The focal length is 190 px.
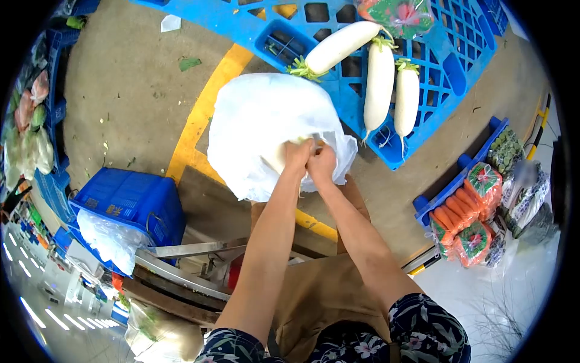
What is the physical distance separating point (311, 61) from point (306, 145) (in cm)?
20.9

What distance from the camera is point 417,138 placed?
1.792 ft

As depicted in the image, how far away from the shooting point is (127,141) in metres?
0.663

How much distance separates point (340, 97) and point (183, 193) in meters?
0.863

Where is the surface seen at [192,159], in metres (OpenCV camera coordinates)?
(-0.405, -0.111, 0.766)

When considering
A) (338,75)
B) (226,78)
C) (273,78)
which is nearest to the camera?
(273,78)

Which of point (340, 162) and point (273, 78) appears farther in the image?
point (340, 162)

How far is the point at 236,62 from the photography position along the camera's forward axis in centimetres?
51.3

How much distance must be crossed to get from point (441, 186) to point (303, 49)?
123.2 cm

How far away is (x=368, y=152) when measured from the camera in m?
0.754

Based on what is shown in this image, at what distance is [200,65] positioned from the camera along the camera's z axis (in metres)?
0.513

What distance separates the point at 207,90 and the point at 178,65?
16.1 centimetres

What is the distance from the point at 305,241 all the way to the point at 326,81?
99.1cm

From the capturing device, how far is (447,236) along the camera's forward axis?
0.690m

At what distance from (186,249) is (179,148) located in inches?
17.08

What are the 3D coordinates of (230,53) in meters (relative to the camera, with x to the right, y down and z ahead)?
(-0.174, -0.434, 0.494)

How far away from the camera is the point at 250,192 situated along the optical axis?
54.6 centimetres

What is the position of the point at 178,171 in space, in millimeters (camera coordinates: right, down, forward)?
(-510, -59, 810)

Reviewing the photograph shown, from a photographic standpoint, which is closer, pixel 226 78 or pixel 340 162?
pixel 340 162

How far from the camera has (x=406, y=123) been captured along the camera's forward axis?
0.461 meters

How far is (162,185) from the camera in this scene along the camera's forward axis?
0.754m

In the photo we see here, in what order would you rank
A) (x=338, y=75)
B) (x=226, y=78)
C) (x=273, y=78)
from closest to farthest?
1. (x=273, y=78)
2. (x=338, y=75)
3. (x=226, y=78)
